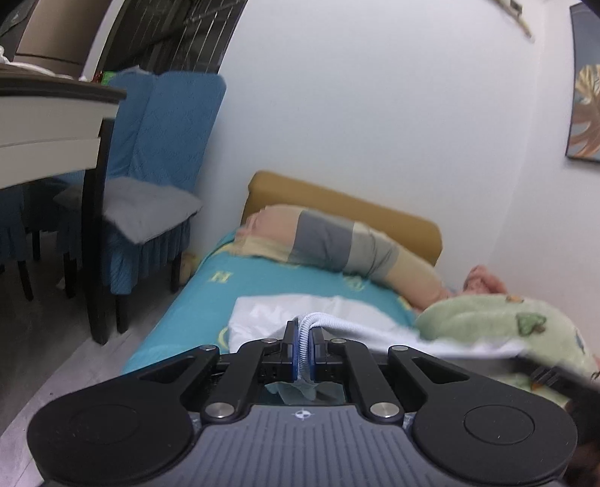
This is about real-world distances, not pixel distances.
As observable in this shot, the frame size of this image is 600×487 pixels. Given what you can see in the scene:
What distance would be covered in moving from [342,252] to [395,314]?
8.97 inches

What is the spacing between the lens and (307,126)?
111.9cm

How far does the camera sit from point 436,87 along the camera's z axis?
39.88 inches

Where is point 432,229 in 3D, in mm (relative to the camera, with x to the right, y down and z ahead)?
(573, -68, 1128)

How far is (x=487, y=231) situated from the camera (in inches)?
46.04

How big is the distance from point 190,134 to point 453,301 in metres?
1.013

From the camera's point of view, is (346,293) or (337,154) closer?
(346,293)

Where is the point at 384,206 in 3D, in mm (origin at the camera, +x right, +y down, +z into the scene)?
(352, -155, 1136)

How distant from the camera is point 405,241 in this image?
42.94 inches

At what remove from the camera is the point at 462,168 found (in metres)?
1.103

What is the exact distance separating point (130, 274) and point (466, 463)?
2.999 ft

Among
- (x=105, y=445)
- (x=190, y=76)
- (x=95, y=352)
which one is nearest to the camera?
(x=105, y=445)

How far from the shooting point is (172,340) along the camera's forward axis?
1.271ft

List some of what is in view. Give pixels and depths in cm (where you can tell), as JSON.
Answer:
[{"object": "mustard headboard", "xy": [338, 198], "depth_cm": 110.2}, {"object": "white garment", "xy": [286, 311]}, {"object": "teal bedsheet", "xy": [210, 296], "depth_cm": 52.7}, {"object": "striped pillow", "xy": [338, 239], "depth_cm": 79.8}]

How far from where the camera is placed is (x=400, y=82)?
102.7 centimetres

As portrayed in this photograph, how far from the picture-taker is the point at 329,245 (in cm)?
78.2

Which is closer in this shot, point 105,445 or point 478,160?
point 105,445

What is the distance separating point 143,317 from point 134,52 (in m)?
1.410
